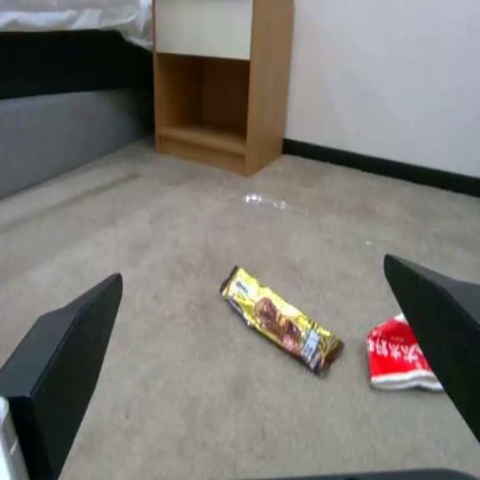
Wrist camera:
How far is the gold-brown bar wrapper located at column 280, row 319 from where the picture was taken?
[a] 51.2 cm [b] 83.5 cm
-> a
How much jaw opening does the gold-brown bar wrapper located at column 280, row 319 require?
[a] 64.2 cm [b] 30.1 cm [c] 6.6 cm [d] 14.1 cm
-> c
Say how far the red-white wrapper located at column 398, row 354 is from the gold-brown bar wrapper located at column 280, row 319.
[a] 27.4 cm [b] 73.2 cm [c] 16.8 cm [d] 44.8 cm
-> c
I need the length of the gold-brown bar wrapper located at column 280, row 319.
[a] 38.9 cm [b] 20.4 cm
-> b
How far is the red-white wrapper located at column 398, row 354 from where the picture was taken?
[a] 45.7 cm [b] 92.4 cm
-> a
